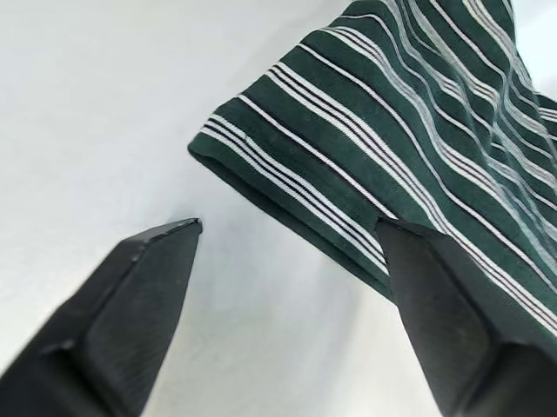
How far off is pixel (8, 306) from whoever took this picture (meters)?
~0.080 meters

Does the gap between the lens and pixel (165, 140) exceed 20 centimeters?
No

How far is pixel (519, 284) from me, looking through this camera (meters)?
~0.154 meters

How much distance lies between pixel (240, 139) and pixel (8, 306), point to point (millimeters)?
~95 millimeters

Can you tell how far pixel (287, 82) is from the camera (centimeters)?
~11.7 centimeters

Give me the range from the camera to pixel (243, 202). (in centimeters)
~11.0 centimeters

